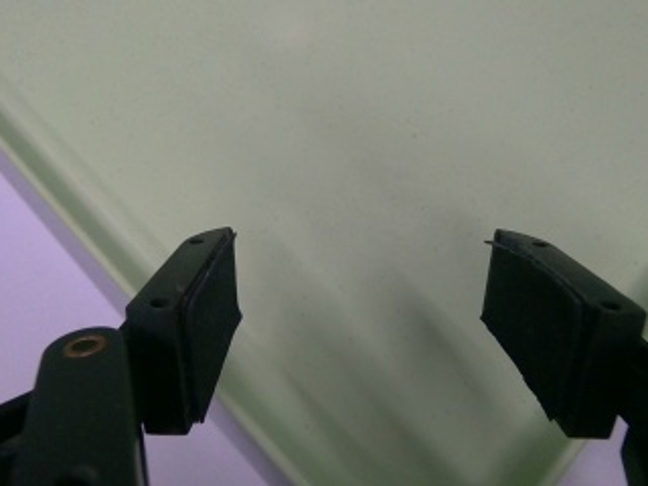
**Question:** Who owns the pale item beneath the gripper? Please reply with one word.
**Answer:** Unknown

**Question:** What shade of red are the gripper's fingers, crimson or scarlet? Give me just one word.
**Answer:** Black

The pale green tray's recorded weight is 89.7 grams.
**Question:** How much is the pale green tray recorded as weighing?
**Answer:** Its recorded weight is 89.7 grams.

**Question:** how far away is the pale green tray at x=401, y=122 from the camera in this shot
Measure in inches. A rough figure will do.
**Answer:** 6 inches

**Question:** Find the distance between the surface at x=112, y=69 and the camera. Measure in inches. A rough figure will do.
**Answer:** 6 inches

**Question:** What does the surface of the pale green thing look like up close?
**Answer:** It looks mostly smooth, with a few tiny dark specks and some soft shadows across it.

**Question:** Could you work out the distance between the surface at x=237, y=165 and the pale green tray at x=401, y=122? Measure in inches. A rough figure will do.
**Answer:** 2 inches

